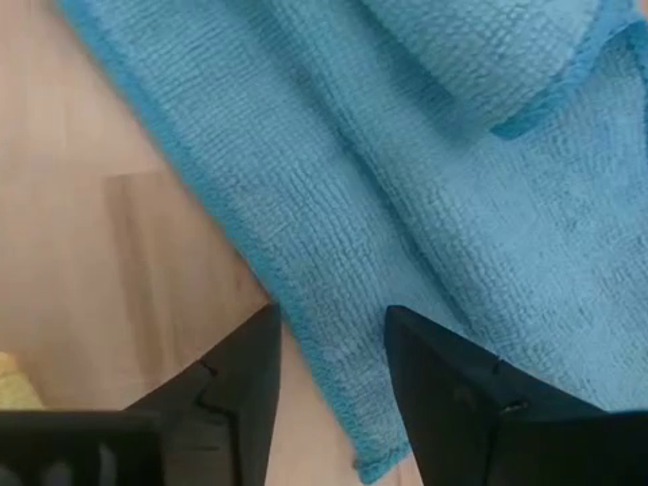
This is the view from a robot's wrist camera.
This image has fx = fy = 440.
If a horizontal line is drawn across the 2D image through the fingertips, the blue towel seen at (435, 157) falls above it.
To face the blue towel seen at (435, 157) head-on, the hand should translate 2 centimeters right and 4 centimeters up.
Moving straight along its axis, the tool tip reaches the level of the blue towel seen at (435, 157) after 1 centimeter.
